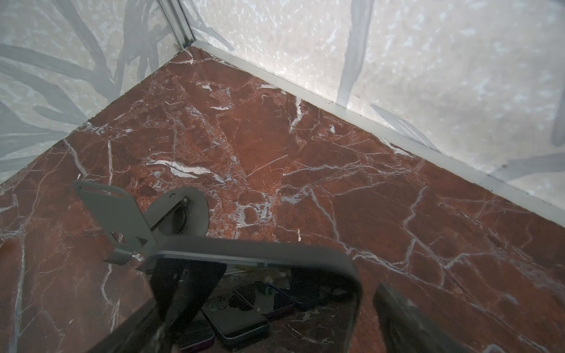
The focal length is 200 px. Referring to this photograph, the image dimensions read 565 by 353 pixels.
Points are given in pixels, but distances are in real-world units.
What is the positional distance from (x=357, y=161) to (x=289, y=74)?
19.2cm

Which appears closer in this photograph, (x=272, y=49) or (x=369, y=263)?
(x=369, y=263)

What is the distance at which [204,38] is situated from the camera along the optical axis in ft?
1.414

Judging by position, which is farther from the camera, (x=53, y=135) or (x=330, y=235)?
(x=53, y=135)

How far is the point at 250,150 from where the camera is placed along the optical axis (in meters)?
0.271

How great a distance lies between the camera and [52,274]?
22.6 centimetres

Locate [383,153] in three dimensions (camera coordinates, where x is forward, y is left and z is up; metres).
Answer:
(0.244, -0.132, 0.028)

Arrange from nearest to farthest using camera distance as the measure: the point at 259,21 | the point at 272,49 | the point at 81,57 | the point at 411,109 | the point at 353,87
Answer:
the point at 411,109, the point at 353,87, the point at 259,21, the point at 272,49, the point at 81,57

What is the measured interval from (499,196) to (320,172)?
18.1 centimetres

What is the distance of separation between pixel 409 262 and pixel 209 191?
226 millimetres

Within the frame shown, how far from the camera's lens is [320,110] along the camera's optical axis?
0.287 m

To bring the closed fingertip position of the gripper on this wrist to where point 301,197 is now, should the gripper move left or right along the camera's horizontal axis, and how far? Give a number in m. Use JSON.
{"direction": "right", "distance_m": 0.028}

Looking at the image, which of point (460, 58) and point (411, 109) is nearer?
point (460, 58)

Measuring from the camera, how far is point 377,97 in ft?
0.868

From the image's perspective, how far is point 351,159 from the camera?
0.804 ft

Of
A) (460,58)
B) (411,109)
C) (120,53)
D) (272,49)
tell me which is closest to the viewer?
(460,58)

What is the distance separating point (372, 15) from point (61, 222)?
0.437 metres

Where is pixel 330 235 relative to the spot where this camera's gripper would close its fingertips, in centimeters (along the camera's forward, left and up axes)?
(11.3, -5.6, -0.6)

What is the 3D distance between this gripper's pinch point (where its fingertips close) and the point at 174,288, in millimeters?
48

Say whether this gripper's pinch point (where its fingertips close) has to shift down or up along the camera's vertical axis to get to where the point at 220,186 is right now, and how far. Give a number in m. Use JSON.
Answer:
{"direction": "up", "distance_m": 0.040}

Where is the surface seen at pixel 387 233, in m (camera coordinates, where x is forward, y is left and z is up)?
(0.202, -0.113, -0.053)

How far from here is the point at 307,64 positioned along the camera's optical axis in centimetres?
30.4

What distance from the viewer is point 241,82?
336 mm

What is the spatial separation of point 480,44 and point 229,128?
276 millimetres

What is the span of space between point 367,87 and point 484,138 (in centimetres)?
13.5

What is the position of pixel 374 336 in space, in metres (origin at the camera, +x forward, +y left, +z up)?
(0.166, -0.083, -0.125)

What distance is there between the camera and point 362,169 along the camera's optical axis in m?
0.237
